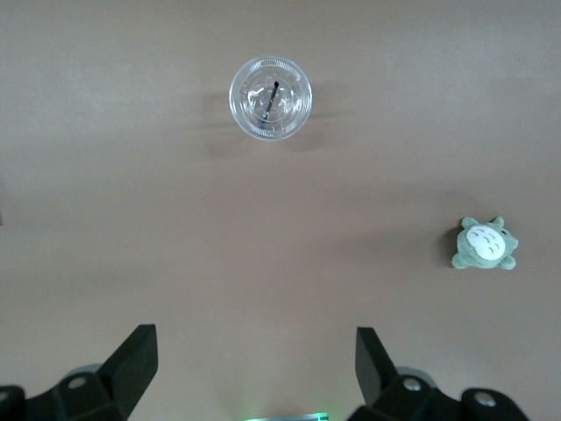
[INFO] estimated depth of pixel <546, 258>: 63 centimeters
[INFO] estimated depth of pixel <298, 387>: 67 centimeters
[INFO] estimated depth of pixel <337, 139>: 56 centimeters
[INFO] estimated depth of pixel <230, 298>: 61 centimeters
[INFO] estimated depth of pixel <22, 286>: 59 centimeters
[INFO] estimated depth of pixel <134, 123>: 54 centimeters
